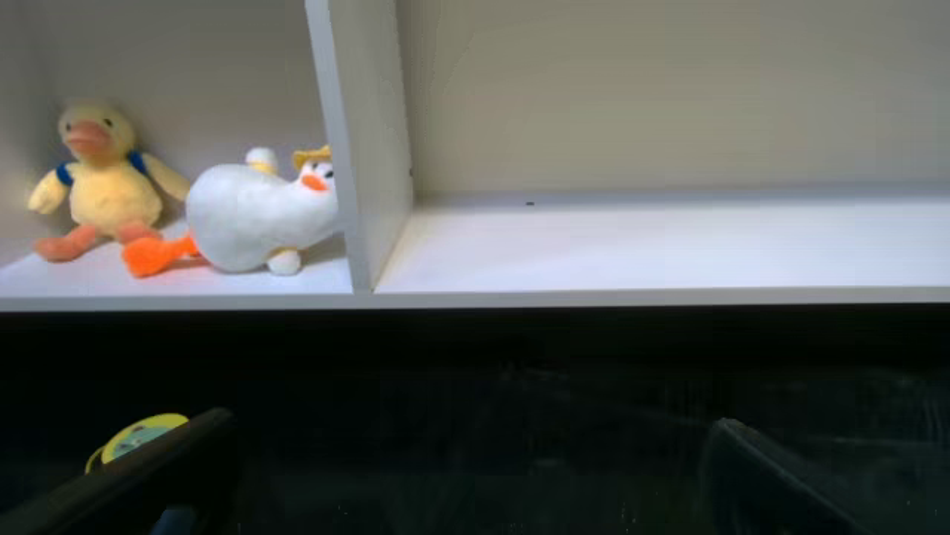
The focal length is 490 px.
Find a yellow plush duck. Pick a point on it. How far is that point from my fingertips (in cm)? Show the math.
Where the fingertips would meet: pixel (473, 421), depth ≈ 9.9 cm
Yellow plush duck: pixel (107, 185), depth ≈ 39.8 cm
Forward = object depth - fingertip depth = 39.8 - 9.9 = 29.9 cm
Right of the fingertips ≈ -30.1 cm
Down from the fingertips ≈ -10.2 cm
Total distance = √(forward² + right² + down²) = √(29.9² + (-30.1)² + (-10.2)²) = 43.6 cm
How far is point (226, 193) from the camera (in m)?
0.321
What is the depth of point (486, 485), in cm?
28.1
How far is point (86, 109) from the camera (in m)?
0.391
